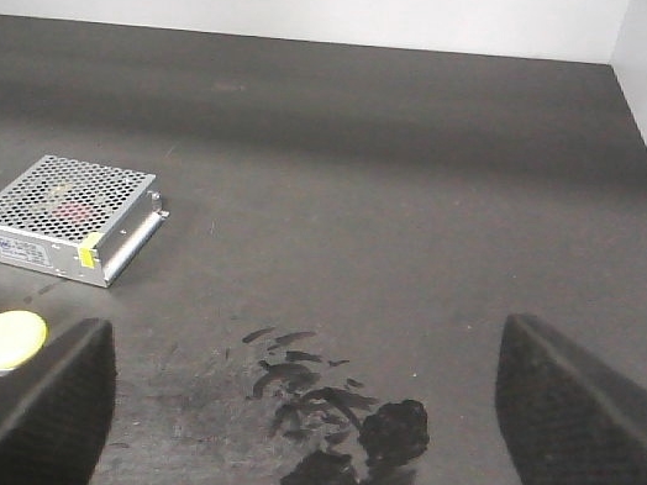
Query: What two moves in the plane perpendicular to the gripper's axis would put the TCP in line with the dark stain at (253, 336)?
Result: To center the dark stain at (253, 336) on the tool axis, the gripper moves 3.6 cm to the left and 16.6 cm down.
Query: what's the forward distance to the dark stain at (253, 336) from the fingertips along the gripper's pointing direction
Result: About 26.5 cm along the axis.
